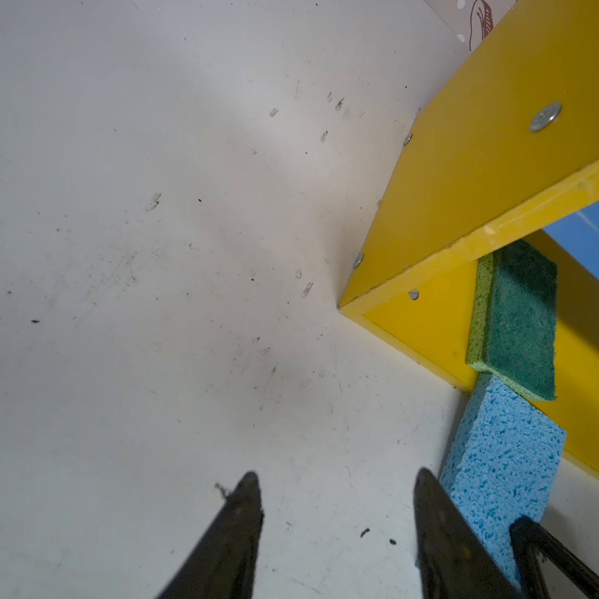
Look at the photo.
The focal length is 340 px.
What's the approach distance from the fingertips to the green sponge seen at (515, 294) in cm? 16.6 centimeters
Let me know the depth of the blue sponge seen at (499, 470). Answer in cm. 21.9 centimeters
Relative to the TCP, is the green sponge seen at (515, 294) off to the right? Answer yes or no. yes
In the left-right direction, how far is the blue sponge seen at (499, 470) from the fingers in cm? right: 10.8 centimeters
